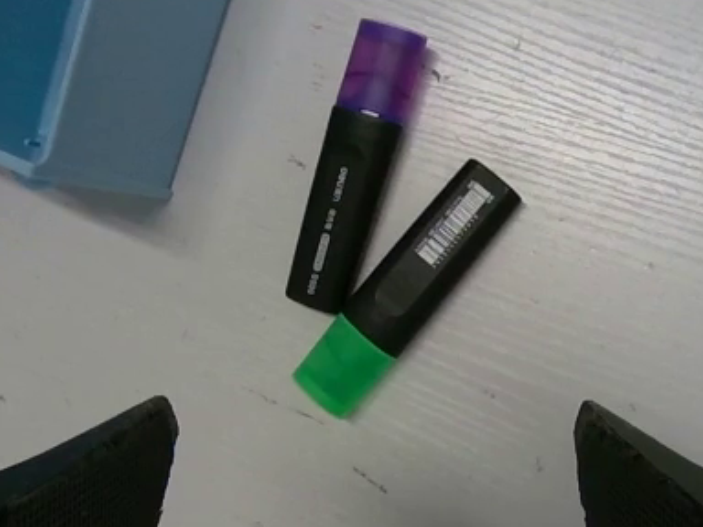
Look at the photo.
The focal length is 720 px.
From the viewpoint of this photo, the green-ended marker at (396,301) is 256 mm away.
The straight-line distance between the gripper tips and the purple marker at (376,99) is 142 mm.
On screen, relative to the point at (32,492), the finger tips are higher.
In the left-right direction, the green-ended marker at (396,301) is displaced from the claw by 3 mm right.
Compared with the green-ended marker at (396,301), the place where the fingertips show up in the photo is lower.
